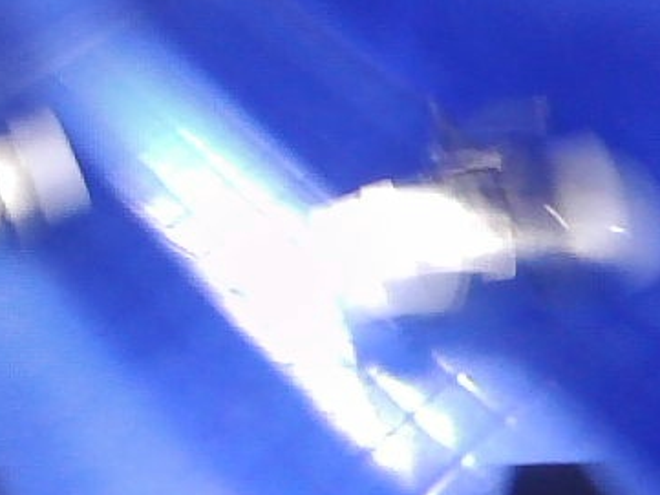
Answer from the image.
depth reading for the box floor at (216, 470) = 28.4 cm
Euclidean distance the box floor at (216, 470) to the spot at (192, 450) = 1.0 cm
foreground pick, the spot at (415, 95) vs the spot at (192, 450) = the spot at (192, 450)
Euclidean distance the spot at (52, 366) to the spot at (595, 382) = 17.9 cm
